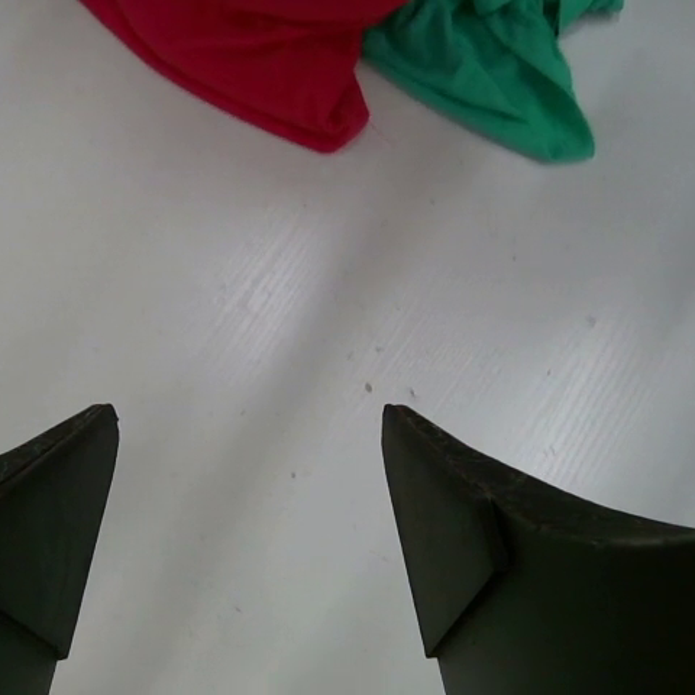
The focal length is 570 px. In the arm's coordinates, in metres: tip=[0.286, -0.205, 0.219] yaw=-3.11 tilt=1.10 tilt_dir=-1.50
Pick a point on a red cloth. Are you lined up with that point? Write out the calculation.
Red cloth: at (274, 61)
Going straight down, the gripper lands at: (285, 450)
Offset right in the picture ≈ -0.003 m
Offset up in the picture ≈ 0.250 m
Picture right, in the arm's axes = (cos(yaw), sin(yaw)) = (cos(-3.11), sin(-3.11)) = (-1.000, -0.032)
Picture up, in the arm's axes = (-sin(yaw), cos(yaw)) = (0.032, -1.000)
Move = offset right × picture right + offset up × picture up = -0.003 × (-1.000, -0.032) + 0.250 × (0.032, -1.000) = (0.011, -0.250) m
New position = tip + move = (0.286, -0.205) + (0.011, -0.250) = (0.297, -0.455) m
Distance to move = √(0.011² + (-0.250)²) = 0.250 m
Lined up (within 0.02 m)? 0.250 ≥ 0.02, so no
